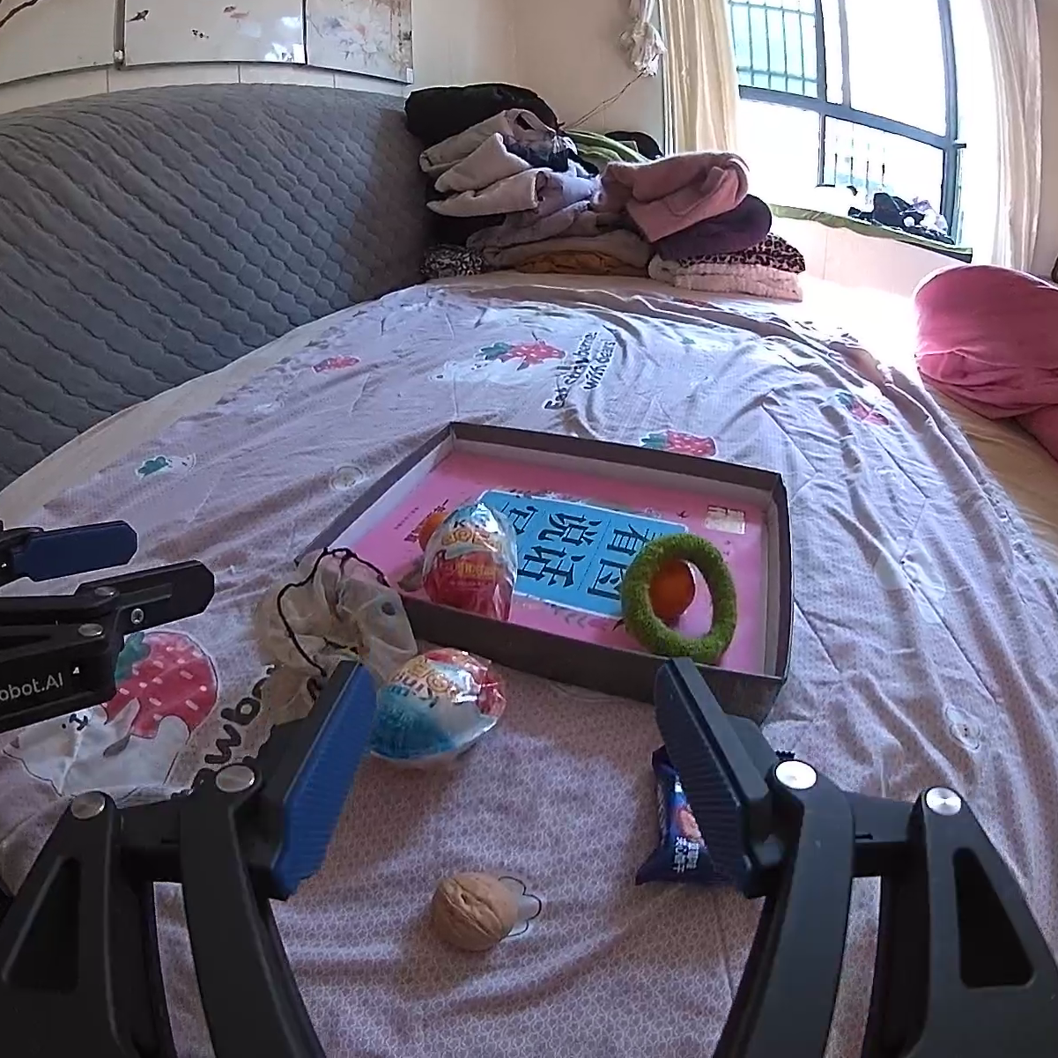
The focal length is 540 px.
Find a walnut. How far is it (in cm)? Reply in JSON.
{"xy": [474, 911], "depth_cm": 16.8}
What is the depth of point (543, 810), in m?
0.223
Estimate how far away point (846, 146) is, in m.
2.244
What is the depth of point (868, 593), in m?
0.330
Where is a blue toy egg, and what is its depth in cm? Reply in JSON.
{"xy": [437, 706], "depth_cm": 22.1}
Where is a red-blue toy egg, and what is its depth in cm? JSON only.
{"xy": [472, 564], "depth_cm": 30.6}
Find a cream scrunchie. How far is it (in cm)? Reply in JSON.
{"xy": [331, 618], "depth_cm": 28.2}
